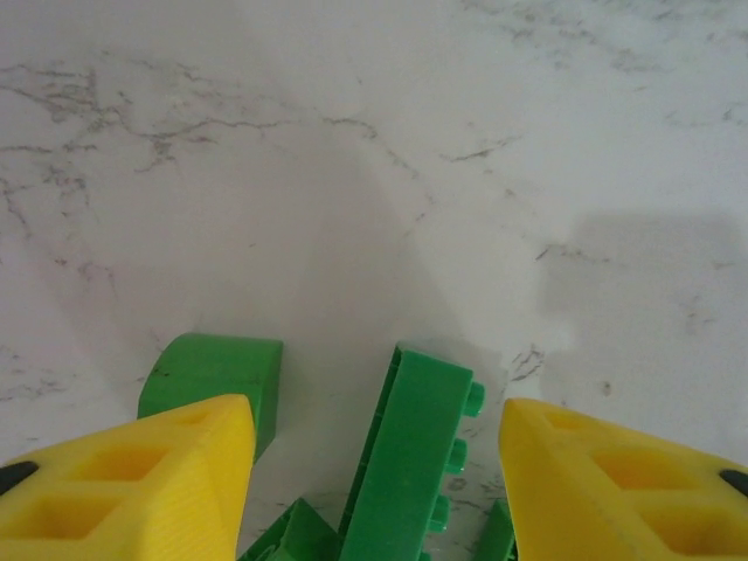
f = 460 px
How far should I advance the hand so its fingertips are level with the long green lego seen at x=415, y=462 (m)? about 0.010 m
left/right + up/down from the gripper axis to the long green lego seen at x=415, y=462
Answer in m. right by 0.010 m and down by 0.025 m
